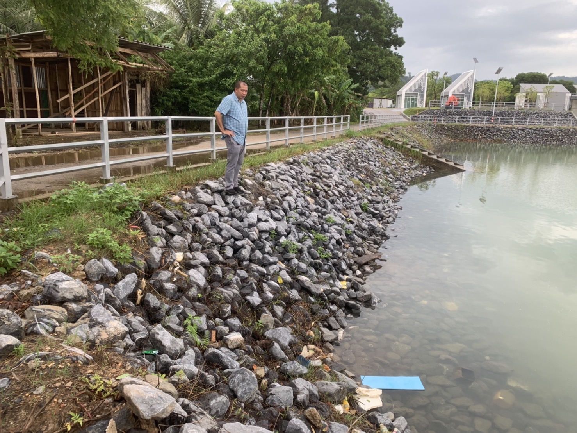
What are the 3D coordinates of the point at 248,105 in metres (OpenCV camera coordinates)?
(-2.07, -5.81, 21.92)

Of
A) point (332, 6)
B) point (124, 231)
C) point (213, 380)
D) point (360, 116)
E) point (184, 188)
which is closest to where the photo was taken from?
point (213, 380)

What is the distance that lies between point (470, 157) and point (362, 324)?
28.1 metres

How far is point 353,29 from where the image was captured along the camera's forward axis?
40.8m

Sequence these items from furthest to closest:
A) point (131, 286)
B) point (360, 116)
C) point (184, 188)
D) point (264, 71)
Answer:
1. point (360, 116)
2. point (264, 71)
3. point (184, 188)
4. point (131, 286)

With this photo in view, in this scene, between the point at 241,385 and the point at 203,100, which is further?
the point at 203,100

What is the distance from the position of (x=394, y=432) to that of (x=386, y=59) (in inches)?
1620

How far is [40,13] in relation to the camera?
798cm

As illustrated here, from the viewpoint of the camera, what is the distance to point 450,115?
171 ft

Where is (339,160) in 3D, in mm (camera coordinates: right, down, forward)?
(1832, -1985, 14953)

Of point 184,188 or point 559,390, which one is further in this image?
point 184,188

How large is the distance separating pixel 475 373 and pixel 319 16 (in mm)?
18395

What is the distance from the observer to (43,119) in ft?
17.3

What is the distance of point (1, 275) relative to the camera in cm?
374

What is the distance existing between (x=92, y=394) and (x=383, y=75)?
42.0 metres

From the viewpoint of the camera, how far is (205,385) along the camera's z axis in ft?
10.8

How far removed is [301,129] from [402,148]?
35.1 ft

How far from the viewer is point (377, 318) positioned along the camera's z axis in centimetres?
650

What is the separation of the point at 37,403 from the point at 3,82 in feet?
45.4

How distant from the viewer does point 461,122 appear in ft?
164

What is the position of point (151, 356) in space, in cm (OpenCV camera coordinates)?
(-110, 112, 337)

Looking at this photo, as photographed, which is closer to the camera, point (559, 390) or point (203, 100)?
point (559, 390)

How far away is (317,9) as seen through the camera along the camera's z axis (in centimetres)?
2028
